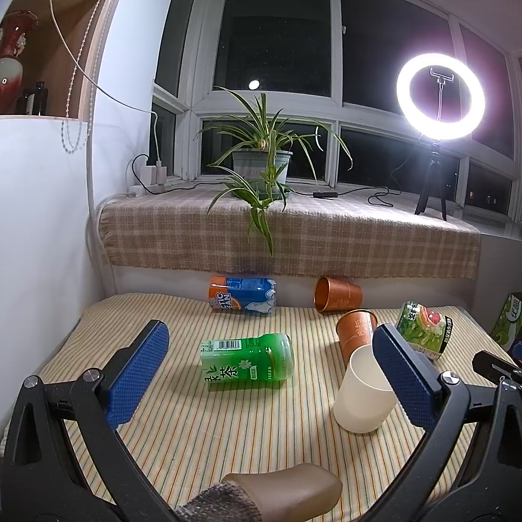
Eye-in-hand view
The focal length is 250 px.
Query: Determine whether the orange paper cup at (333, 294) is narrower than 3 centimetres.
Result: No.
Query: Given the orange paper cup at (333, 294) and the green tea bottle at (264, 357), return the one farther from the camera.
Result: The orange paper cup is the farther one.
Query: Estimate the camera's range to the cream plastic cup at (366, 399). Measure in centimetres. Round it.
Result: 20 centimetres or so.
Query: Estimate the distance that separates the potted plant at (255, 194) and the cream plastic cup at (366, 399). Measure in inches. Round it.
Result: It's about 13 inches.
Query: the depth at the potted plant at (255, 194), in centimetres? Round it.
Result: It's roughly 40 centimetres from the lens.
